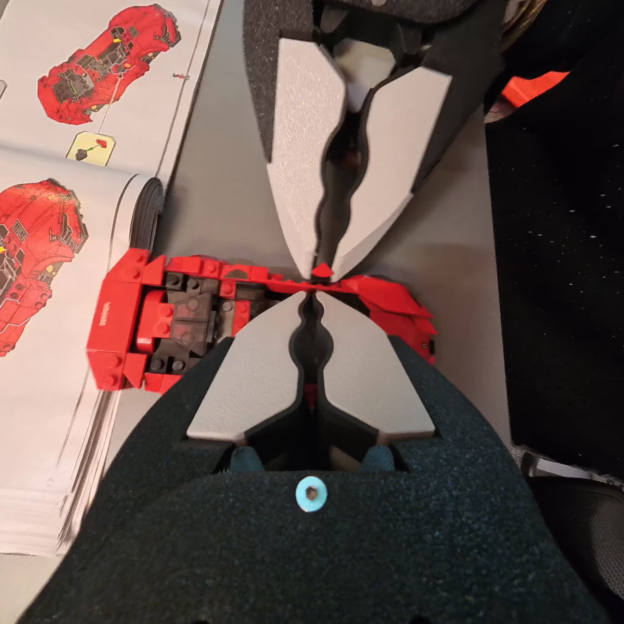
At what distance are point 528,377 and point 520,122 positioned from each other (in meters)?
0.208

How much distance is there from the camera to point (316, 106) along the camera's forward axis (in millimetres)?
103

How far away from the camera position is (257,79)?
100 mm

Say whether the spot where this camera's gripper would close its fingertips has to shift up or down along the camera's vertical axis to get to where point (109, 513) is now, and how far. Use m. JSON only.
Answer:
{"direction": "down", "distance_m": 0.048}

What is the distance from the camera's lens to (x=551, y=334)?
0.587 feet

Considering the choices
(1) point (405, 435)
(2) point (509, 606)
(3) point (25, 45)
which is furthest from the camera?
(3) point (25, 45)

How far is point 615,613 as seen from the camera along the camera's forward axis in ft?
0.579

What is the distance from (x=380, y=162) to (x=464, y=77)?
0.039m

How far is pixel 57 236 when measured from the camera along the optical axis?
0.431ft

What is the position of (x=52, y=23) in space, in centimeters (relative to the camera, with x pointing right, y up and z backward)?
(-17.3, 19.2, -17.4)

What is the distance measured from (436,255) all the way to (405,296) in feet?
0.194

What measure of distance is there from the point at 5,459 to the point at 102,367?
0.235ft

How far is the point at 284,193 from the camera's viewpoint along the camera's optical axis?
116 millimetres

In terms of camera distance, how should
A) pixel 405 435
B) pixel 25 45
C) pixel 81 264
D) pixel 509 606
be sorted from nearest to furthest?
pixel 509 606 → pixel 405 435 → pixel 81 264 → pixel 25 45

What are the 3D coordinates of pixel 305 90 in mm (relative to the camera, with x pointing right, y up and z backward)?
(-2, 85, -101)

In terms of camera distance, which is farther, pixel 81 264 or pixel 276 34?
pixel 81 264

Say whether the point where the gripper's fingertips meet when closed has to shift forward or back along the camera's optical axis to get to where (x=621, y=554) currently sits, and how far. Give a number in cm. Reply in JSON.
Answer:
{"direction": "forward", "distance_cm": 5.2}

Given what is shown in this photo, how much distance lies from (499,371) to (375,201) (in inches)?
5.39

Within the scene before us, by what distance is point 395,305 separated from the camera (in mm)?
139

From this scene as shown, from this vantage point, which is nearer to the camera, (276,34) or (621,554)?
(276,34)

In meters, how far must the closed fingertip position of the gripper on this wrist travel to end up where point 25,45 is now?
0.247

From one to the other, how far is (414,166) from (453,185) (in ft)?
0.353

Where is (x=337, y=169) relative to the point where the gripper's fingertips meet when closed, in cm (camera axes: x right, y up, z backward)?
(1.8, 9.0, -3.7)

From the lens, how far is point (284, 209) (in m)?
0.120

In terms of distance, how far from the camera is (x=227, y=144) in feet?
0.575

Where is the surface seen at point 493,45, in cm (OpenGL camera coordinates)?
(6.5, 9.5, -9.3)
